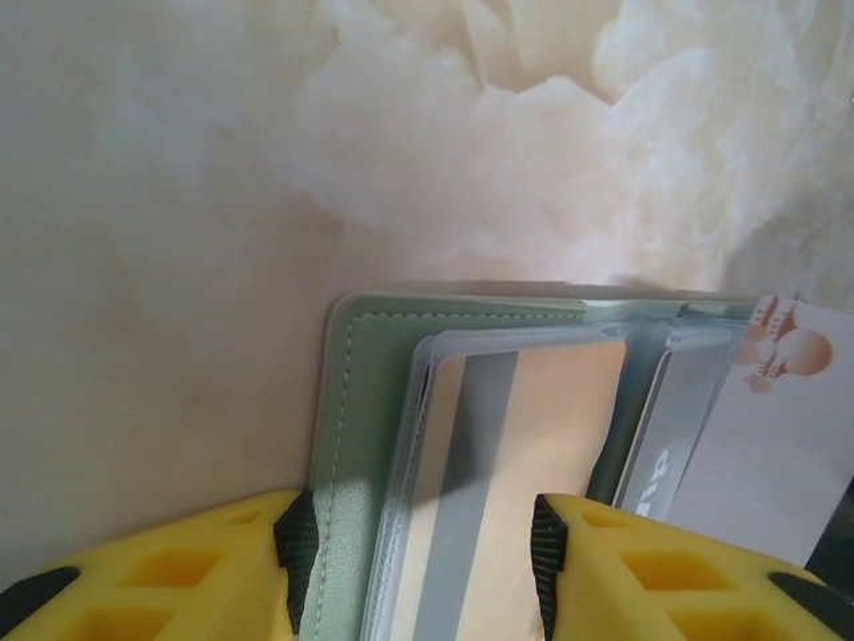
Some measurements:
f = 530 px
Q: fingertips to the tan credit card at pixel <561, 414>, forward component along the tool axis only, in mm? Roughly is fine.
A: 21
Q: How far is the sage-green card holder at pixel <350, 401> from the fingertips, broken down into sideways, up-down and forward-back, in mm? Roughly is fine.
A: left: 12, up: 22, forward: 4
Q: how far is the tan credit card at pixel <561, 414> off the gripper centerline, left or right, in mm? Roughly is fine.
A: right: 29
